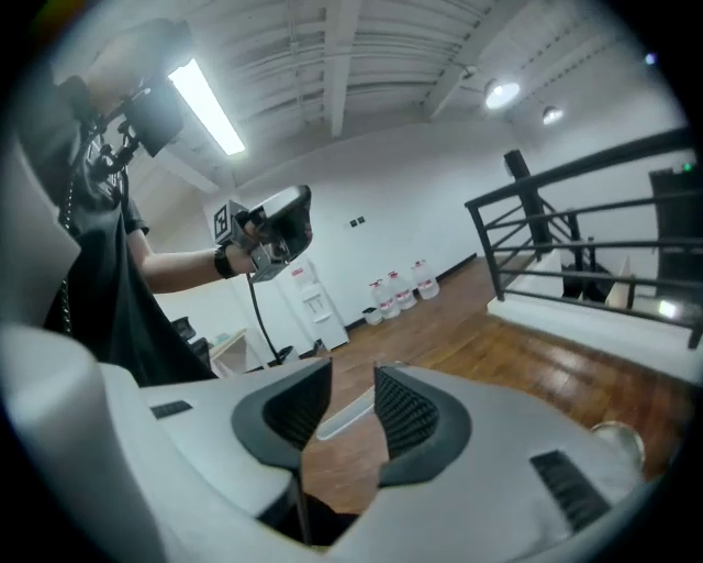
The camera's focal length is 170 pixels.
Prompt: What's the camera's distance to the spot at (459, 186)? A rough figure will do.
Response: About 2.3 m.

Prompt: Does the camera see the spot at (281, 177) at a greater distance than the spot at (400, 331)? True or false?
Response: True.

Prompt: is the spot at (219, 238) behind the spot at (352, 327) depth-wise
True or false?
Response: False.

Prompt: please estimate depth for the spot at (212, 203)
A rough figure will do.
Response: About 1.8 m.

Prompt: Compute the depth of the spot at (390, 287) in camera coordinates. A rough figure will do.
Response: About 2.1 m.

